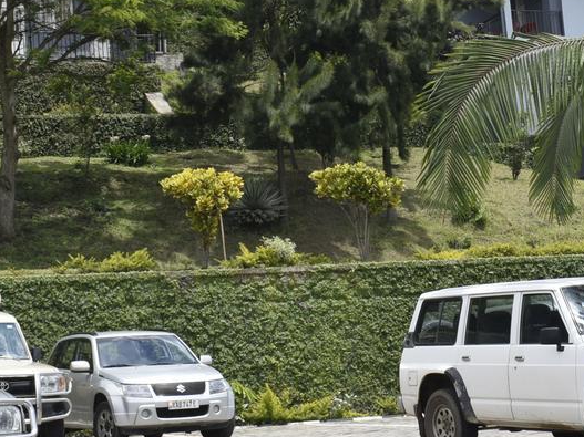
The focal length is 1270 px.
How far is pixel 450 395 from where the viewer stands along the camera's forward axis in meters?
14.4

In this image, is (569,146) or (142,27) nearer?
(569,146)

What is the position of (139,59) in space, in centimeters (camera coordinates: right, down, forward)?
(-411, -432, 3472)

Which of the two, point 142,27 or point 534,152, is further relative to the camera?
point 142,27

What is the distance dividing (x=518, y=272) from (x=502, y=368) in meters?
10.1

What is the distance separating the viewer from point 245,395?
2205 cm

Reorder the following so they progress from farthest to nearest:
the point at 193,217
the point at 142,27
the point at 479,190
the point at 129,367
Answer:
1. the point at 142,27
2. the point at 193,217
3. the point at 129,367
4. the point at 479,190

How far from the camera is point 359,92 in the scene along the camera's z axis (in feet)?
114

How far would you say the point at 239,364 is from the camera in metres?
22.2

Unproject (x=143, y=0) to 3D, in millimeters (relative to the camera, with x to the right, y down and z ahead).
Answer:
(-3773, -5579, 32740)

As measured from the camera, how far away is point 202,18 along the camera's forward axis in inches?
1315

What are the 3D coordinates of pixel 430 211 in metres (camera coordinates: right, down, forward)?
(4.15, -0.19, 37.96)

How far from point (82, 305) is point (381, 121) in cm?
1571

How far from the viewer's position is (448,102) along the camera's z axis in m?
15.9

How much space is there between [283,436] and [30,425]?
1034 centimetres

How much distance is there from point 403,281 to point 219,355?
11.8 feet

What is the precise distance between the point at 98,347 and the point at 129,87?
654 inches

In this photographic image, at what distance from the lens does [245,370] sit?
2223 cm

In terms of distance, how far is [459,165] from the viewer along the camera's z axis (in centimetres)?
1567

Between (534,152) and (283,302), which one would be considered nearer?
(534,152)

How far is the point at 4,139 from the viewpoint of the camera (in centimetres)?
3248

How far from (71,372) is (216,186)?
33.4 feet

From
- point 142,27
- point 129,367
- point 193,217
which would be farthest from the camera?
point 142,27
